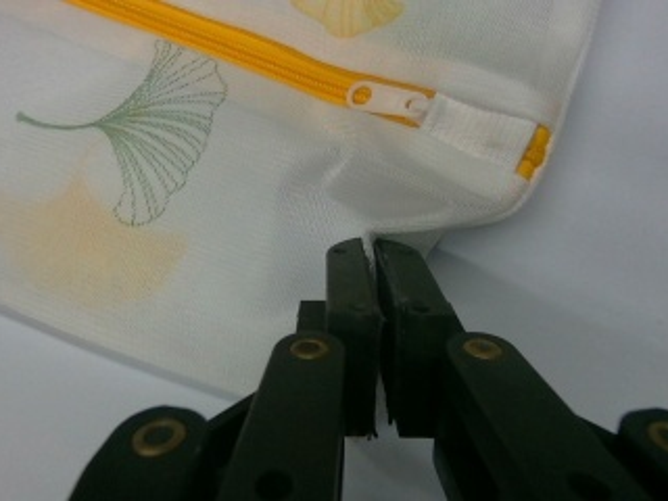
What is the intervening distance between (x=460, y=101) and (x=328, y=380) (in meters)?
0.083

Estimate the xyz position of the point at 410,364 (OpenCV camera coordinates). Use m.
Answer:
(0.013, 0.019, 0.075)

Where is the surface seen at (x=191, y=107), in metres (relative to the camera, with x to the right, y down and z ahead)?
(-0.041, -0.041, 0.129)

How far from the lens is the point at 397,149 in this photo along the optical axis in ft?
0.373

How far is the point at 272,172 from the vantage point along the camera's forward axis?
0.125m

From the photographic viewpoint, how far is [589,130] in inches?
5.45

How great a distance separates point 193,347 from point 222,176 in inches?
1.88

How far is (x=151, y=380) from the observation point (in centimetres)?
12.4

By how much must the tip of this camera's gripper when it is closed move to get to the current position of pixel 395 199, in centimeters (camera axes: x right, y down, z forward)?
(0.8, -1.9, 0.3)

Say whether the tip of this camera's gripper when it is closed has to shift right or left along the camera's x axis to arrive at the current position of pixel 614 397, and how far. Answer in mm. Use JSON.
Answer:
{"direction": "right", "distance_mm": 71}

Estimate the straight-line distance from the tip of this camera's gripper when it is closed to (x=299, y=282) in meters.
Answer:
0.019

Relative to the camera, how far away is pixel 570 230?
13.5 centimetres

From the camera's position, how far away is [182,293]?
12.5 cm

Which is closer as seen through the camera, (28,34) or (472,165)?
(472,165)

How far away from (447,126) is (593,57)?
2.61 inches

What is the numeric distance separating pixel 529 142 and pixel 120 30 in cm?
12.8

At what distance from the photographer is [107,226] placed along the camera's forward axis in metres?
0.132

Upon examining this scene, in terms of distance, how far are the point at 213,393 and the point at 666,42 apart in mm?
170

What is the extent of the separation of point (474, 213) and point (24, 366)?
143 mm

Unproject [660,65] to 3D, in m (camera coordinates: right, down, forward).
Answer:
(0.100, -0.057, 0.139)

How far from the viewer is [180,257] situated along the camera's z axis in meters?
0.126

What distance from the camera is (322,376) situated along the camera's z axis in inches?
2.55

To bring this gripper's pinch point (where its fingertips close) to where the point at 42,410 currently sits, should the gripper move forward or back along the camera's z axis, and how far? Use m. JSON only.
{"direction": "forward", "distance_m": 0.028}
